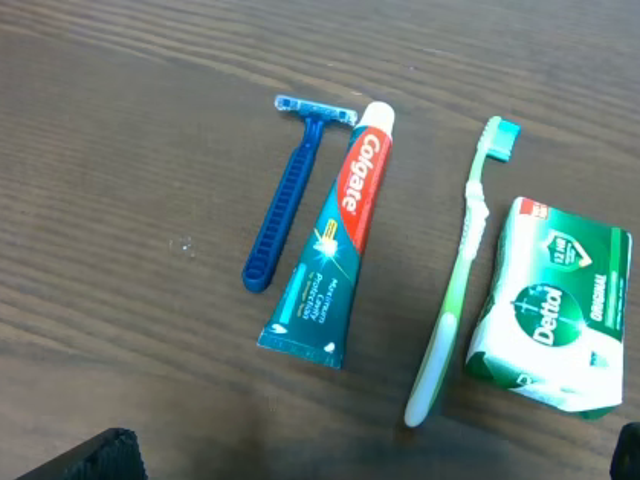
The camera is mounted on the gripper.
Carrying the green soap pack located at (547, 343) to the blue razor located at (320, 113) means a horizontal move to the left in the frame.
In the image, the toothpaste tube located at (306, 330) is, relative to the green soap pack located at (547, 343), on the left.
Measured against the toothbrush located at (500, 135), the toothpaste tube located at (306, 330) falls to the left in the image.
In terms of distance from the viewer, the toothbrush located at (500, 135) is, compared with the green soap pack located at (547, 343), farther.
the on-screen vertical direction for getting the blue razor located at (320, 113) to the green soap pack located at (547, 343) is down
